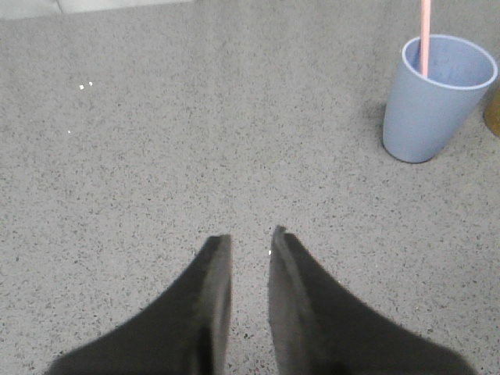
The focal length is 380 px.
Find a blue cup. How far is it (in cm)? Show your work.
Location: (427, 108)
Opposite edges: (397, 71), (463, 121)
Span in pixels = √((463 − 397)² + (121 − 71)²) = 83 px
True span ≈ 7.3 cm
Depth = focal length × true span / span in pixels = 380 × 7.3 / 83 = 33.4 cm
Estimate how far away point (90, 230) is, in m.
0.34
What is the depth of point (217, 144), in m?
0.41
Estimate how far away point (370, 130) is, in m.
0.43
